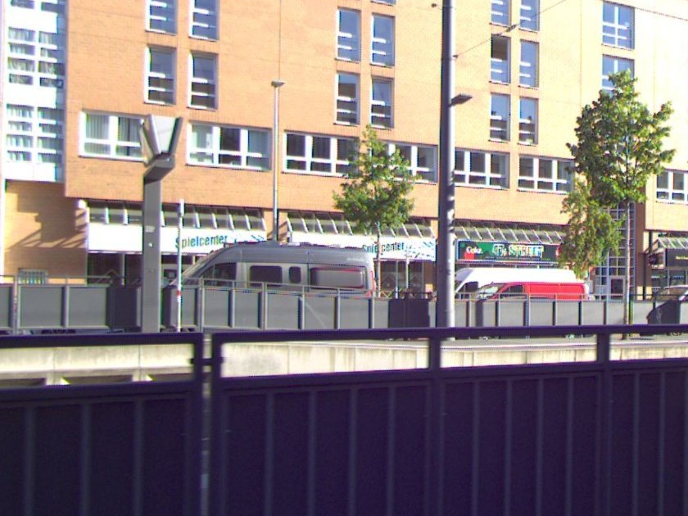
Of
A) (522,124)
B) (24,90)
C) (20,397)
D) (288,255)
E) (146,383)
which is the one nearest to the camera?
(20,397)

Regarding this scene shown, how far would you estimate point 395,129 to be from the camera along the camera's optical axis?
37.3 meters

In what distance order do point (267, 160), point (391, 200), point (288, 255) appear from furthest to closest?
point (267, 160) > point (391, 200) > point (288, 255)

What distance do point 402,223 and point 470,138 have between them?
211 inches

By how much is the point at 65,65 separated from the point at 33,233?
6248 millimetres

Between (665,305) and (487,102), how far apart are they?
24.3 m

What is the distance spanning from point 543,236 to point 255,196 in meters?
14.1

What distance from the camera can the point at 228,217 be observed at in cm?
3474

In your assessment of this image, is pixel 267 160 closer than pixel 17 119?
No

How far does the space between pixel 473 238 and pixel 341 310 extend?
22835mm

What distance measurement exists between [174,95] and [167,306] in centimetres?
2104

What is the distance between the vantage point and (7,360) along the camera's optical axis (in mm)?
10959

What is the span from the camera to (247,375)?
11.6 metres

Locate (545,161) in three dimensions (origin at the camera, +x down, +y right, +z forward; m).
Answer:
(-5.08, 11.02, 42.89)

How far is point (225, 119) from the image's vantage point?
35.1 meters

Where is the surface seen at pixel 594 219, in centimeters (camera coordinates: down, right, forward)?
(-167, 1099, 3420)

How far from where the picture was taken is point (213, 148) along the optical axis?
115ft

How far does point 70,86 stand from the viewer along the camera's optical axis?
1307 inches

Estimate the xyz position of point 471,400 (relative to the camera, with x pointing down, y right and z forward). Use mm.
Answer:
(1574, 1473, 9189)

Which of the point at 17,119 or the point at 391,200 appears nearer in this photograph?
the point at 391,200

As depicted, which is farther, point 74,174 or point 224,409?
point 74,174

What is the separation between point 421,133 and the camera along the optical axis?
124 ft

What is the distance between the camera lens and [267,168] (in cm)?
3545
